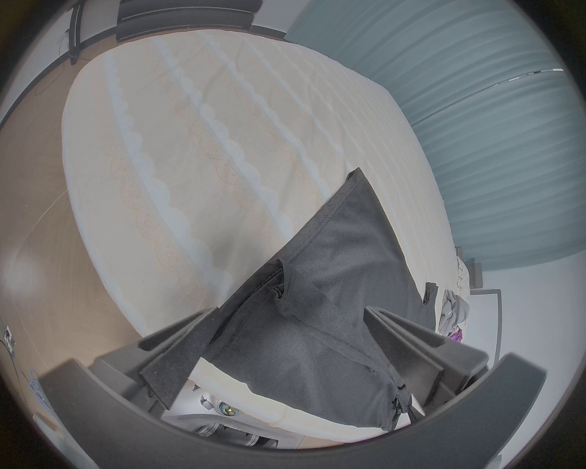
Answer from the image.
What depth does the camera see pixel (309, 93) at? 226 millimeters.
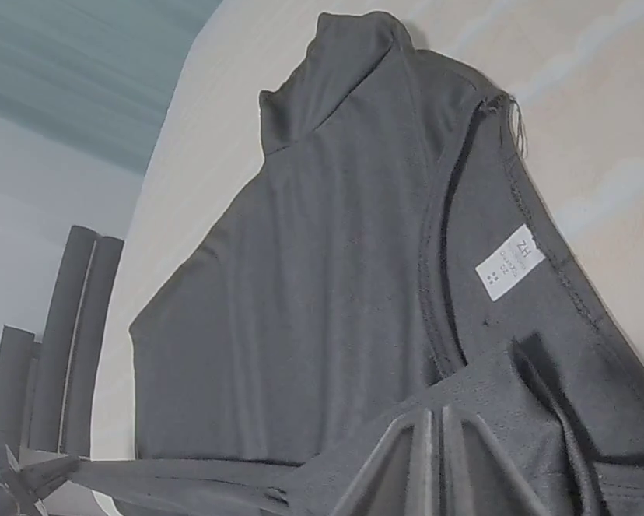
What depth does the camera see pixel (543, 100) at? 168 millimeters.
